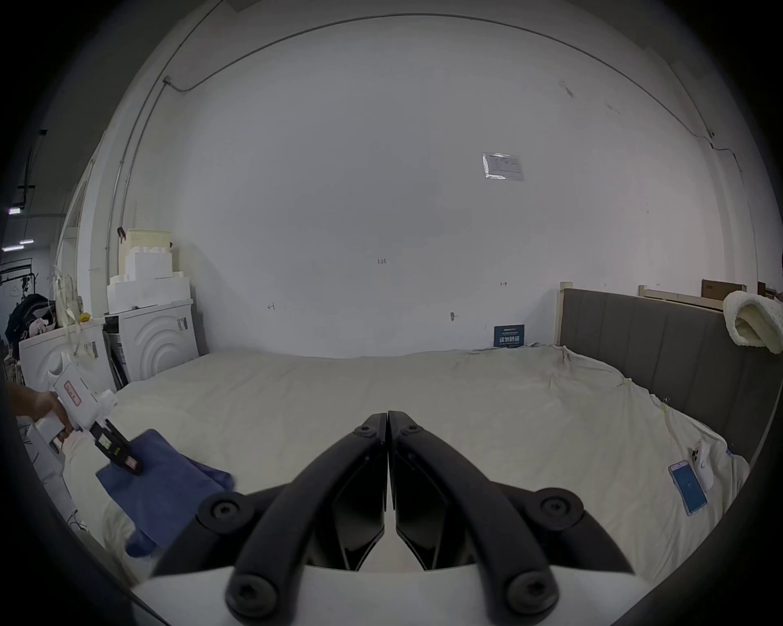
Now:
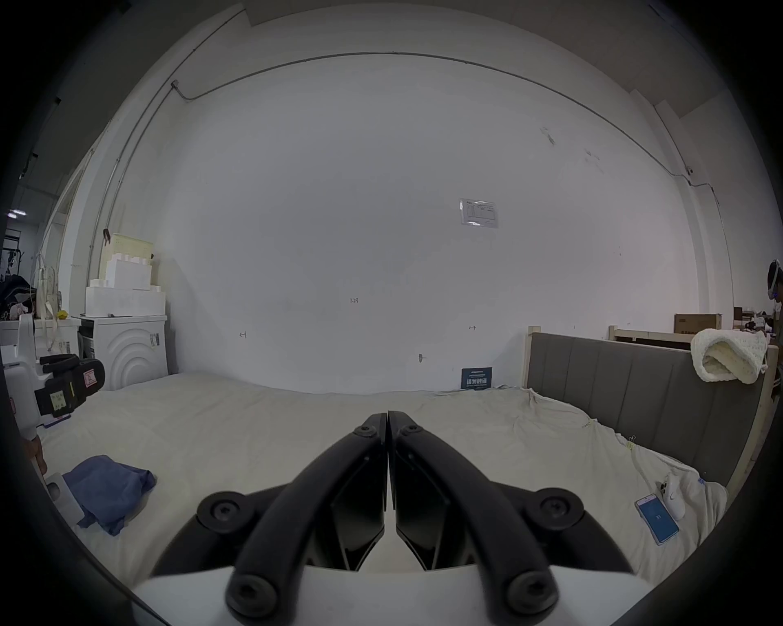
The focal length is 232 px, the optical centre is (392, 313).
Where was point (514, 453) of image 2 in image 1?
[552, 410]
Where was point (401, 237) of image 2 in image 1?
[425, 194]
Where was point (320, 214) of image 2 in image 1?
[339, 178]
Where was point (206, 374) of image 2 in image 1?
[238, 350]
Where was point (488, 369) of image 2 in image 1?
[521, 327]
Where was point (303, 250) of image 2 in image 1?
[325, 216]
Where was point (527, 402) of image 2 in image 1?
[561, 360]
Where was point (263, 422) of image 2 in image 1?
[298, 390]
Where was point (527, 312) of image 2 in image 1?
[558, 267]
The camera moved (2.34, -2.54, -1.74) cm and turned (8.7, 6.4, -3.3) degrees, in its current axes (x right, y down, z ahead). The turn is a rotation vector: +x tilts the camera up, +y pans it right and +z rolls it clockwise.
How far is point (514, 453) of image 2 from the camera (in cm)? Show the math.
Match in image 1: (552, 410)
Lens distortion: too large to triangulate
Depth ≈ 51.3 cm
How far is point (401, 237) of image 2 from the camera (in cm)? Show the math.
Match in image 1: (425, 194)
Lens distortion: too large to triangulate
Depth ≈ 115.9 cm
